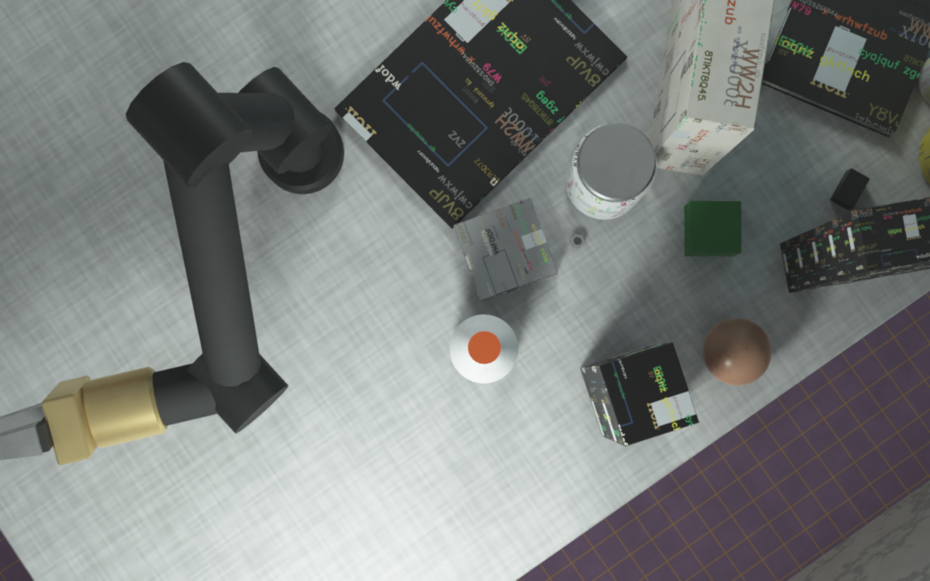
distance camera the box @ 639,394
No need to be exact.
4 feet
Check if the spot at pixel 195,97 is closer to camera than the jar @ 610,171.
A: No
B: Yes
B: Yes
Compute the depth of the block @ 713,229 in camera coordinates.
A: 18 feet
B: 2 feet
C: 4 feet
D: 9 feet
C: 4 feet
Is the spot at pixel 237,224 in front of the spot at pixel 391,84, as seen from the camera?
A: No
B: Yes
B: Yes
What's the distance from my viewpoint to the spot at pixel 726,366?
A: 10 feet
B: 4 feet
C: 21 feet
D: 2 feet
B: 4 feet
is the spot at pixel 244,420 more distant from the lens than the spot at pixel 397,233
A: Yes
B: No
B: No
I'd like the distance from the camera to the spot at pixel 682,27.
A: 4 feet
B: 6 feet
A: 4 feet
